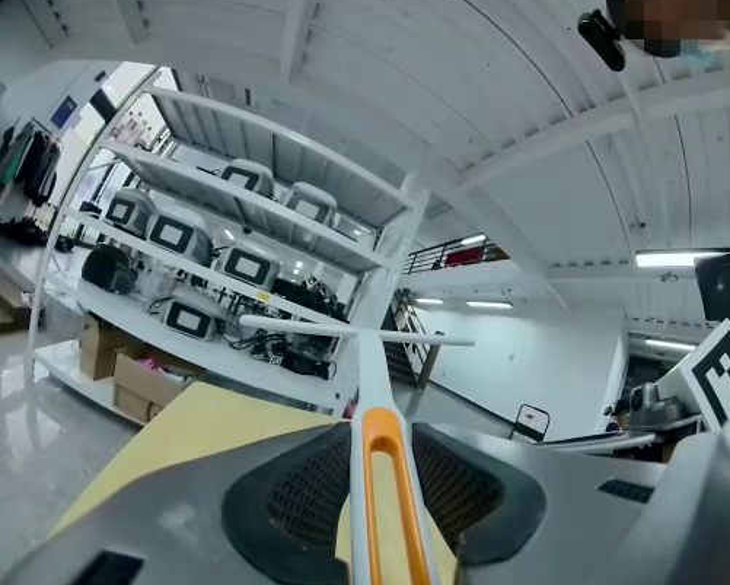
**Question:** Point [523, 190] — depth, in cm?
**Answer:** 186.9

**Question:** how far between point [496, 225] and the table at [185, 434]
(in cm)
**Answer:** 285.1

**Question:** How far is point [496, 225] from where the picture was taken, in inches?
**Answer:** 88.4

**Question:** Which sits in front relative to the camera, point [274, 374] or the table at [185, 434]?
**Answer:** table at [185, 434]

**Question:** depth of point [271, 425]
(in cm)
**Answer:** 46.8

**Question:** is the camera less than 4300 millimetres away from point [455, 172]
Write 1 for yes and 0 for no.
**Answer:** 1

